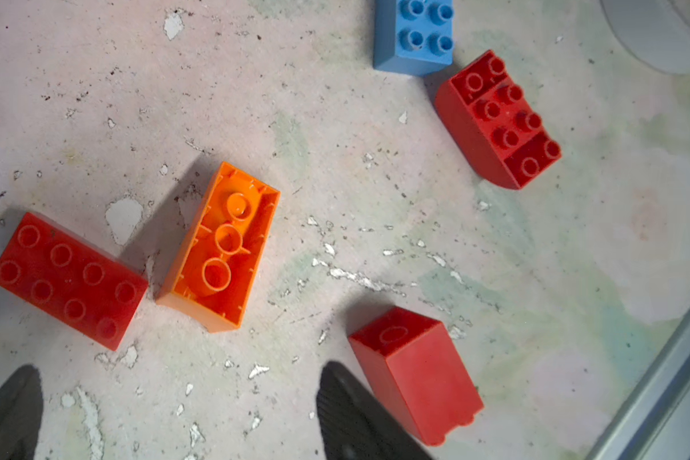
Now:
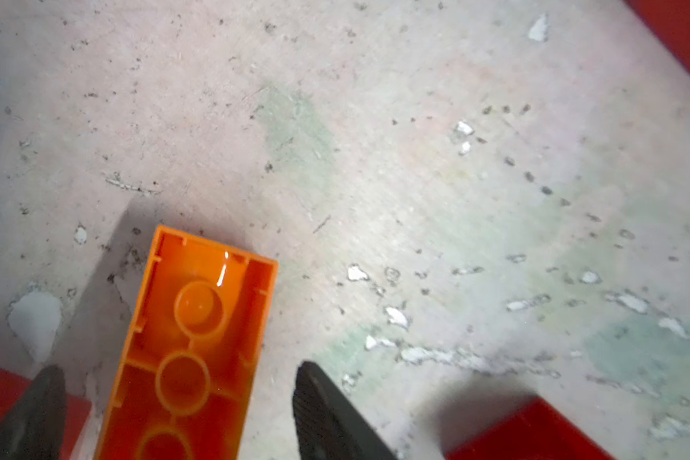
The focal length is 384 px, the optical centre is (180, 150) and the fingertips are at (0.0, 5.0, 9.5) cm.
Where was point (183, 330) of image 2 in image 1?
[230, 214]
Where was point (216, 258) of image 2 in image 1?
[248, 186]
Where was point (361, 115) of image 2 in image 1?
[322, 138]
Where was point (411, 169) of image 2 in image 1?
[343, 170]
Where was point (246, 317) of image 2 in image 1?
[262, 216]
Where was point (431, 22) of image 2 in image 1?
[358, 102]
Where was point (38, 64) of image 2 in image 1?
[160, 71]
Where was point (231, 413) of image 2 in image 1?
[250, 261]
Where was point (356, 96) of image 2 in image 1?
[321, 128]
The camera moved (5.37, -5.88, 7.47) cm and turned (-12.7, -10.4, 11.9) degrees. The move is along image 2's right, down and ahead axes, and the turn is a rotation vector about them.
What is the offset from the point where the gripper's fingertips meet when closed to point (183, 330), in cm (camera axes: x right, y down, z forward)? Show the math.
In image 1: (230, 214)
Lens distortion: small
With the camera's turn undone = (230, 214) rotated by (12.7, 10.4, -11.9) degrees = (306, 110)
Shift in y = 110 - 330 = -220 px
Pixels from centre = 110 - 150 = -40 px
Depth = (focal length × move down - pixels from centre × move ahead) / shift = (384 × (-5.88) - (-40) × 7.47) / (-220) = (-2257.92 - (-298.8)) / (-220) = -1959.12 / (-220) = 8.9 cm
Right of the camera ≈ 0.1 cm
Down from the camera ≈ 3.9 cm
From the fingertips = (right, down, depth) - fingertips = (0.1, 3.9, 8.9) - (0.0, 5.0, 9.5) = (0.1, -1.1, -0.6) cm
Would the fingertips close on that exact spot? maybe
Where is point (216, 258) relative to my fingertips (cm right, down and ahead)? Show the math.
In image 1: (248, 186)
Lens distortion: small
With the camera's turn undone = (248, 186) rotated by (12.7, 10.4, -11.9) degrees = (321, 77)
Shift in y = 77 - 258 = -181 px
Pixels from centre = 77 - 150 = -73 px
Depth = (focal length × move down - pixels from centre × move ahead) / shift = (384 × (-5.88) - (-73) × 7.47) / (-181) = (-2257.92 - (-545.31)) / (-181) = -1712.61 / (-181) = 9.5 cm
Right of the camera ≈ 0.9 cm
Down from the camera ≈ 2.5 cm
From the fingertips = (right, down, depth) - fingertips = (0.9, 2.5, 9.5) - (0.0, 5.0, 9.5) = (0.9, -2.5, 0.0) cm
Would the fingertips close on that exact spot? no
